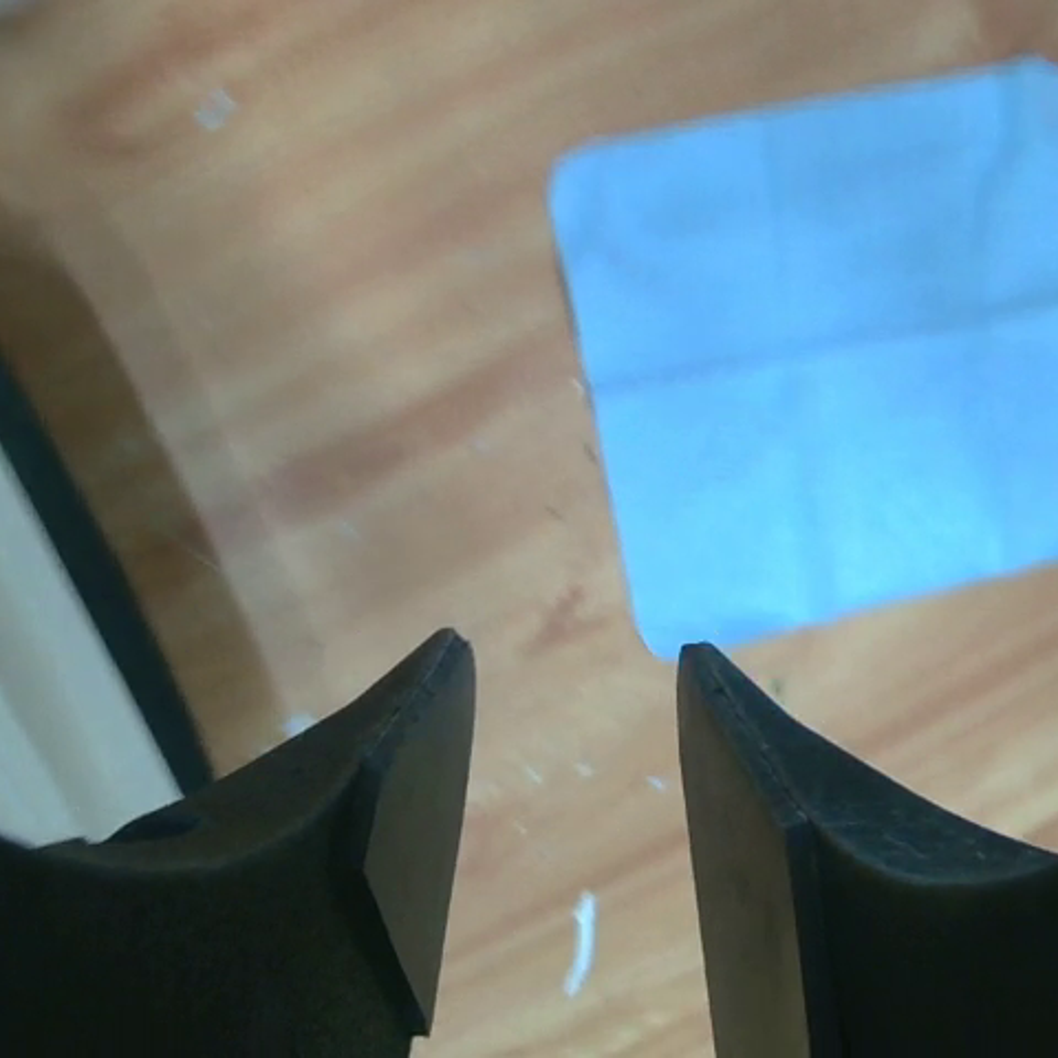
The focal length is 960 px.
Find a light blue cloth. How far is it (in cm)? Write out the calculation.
Location: (832, 292)
Edge pixels: (801, 105), (903, 595)
Size in the image = √((903 − 801)² + (595 − 105)²) = 501 px
True size ≈ 13.3 cm
Depth = focal length × true size ÷ size in the image = 960 × 13.3 ÷ 501 = 25.5 cm
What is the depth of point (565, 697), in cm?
26.2
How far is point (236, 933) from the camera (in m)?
0.050
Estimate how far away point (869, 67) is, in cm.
23.6
